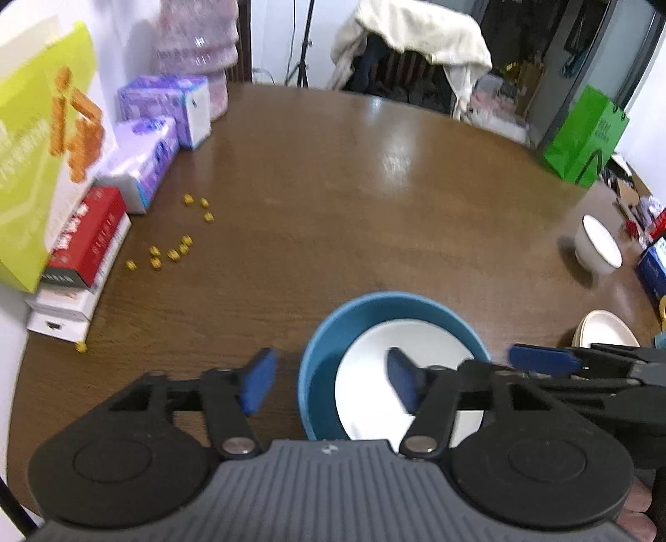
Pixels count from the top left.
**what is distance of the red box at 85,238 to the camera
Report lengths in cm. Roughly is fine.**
23 centimeters

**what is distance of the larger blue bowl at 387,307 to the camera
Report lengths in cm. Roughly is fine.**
24 centimeters

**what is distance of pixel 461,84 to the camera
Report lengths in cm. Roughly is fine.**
116 centimeters

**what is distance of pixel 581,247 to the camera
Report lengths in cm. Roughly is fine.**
41 centimeters

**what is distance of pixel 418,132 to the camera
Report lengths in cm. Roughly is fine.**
56 centimeters

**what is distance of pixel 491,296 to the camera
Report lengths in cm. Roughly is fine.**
35 centimeters

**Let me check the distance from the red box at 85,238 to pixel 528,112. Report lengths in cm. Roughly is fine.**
445 centimeters

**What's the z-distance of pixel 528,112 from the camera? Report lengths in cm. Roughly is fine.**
301 centimeters

